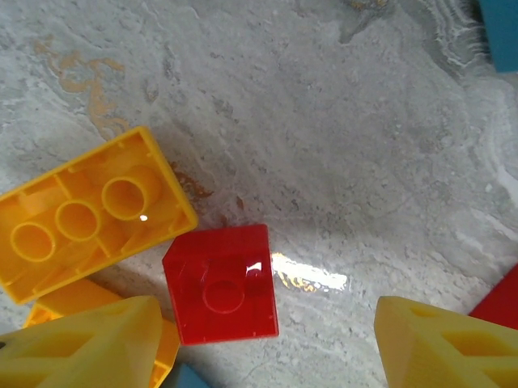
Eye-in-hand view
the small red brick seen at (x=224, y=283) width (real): 3.1 cm
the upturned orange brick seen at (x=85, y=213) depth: 9.4 cm
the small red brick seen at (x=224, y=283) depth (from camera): 9.6 cm
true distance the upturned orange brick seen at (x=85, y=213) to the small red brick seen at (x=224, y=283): 4.6 cm
